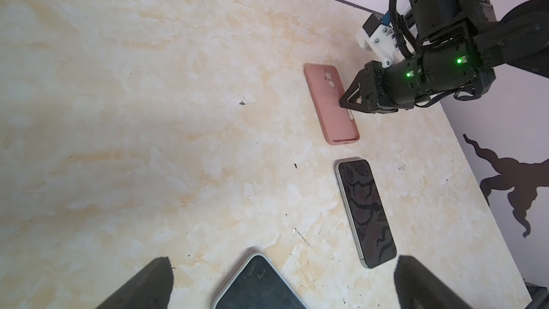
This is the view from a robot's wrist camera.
**Question:** Would a sideways shift to the camera's left take the gripper toward or away from the bare dark phone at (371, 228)?
**Answer:** Away from.

**Question:** When the gripper slides sideways to push the bare dark phone, which side of the gripper trails, left or right, from the camera's view?
**Answer:** Left.

